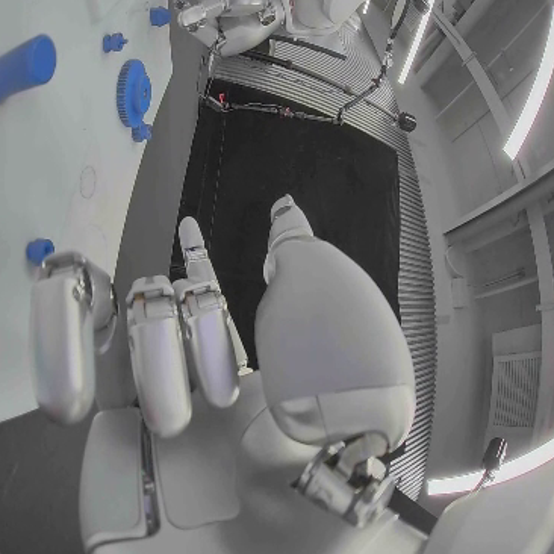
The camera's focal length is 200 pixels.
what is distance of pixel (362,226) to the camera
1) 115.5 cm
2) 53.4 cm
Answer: 1
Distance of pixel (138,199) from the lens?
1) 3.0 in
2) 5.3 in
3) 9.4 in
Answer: 3
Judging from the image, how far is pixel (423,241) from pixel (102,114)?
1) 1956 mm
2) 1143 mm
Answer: 1
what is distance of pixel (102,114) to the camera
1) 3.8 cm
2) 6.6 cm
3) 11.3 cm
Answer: 3
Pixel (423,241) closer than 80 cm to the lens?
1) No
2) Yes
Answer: 1
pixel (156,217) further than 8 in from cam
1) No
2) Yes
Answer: 2
